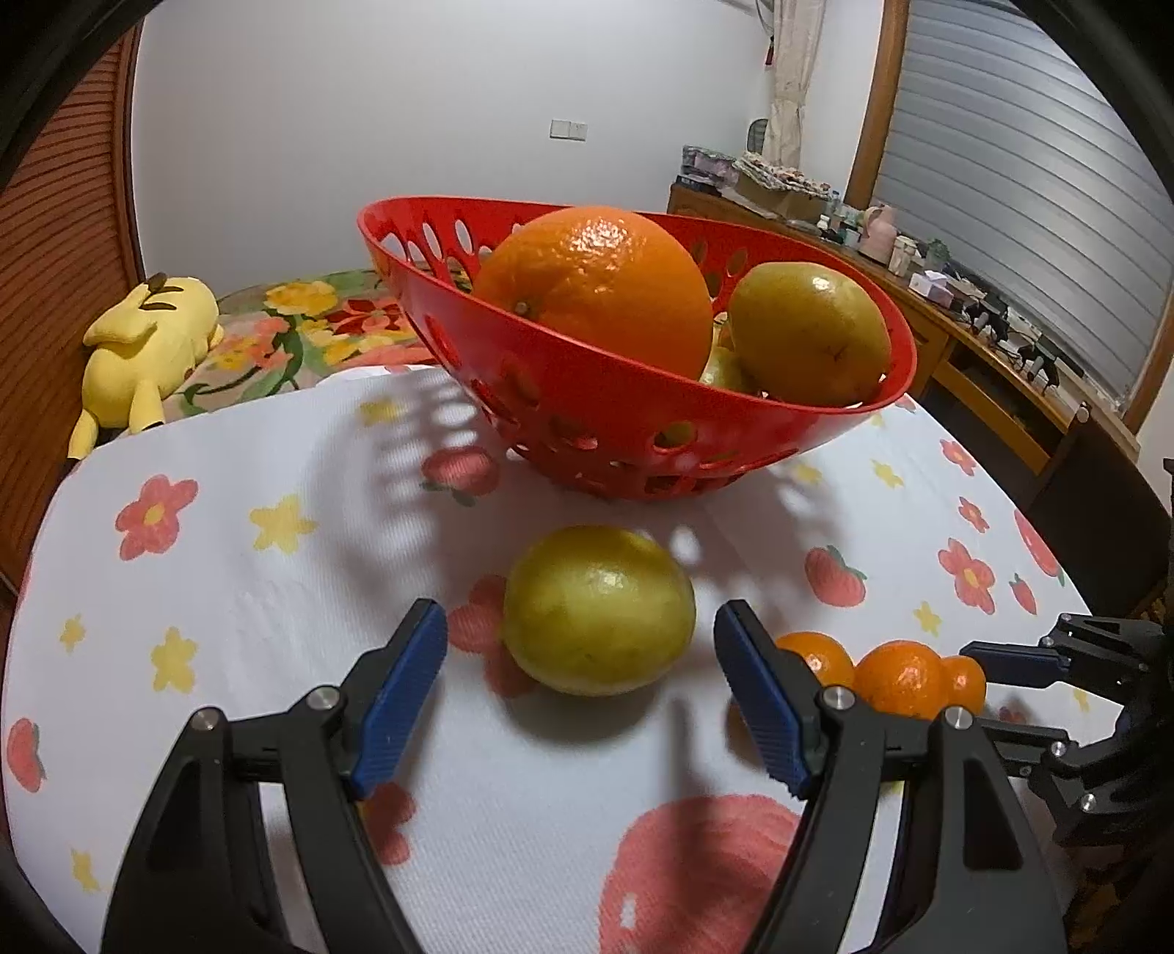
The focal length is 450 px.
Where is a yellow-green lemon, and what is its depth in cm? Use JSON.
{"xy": [599, 610], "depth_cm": 10.6}
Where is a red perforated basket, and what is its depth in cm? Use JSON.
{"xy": [588, 412], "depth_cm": 11.5}
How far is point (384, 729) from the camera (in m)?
0.071
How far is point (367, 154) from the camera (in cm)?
126.7
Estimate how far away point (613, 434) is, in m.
0.123
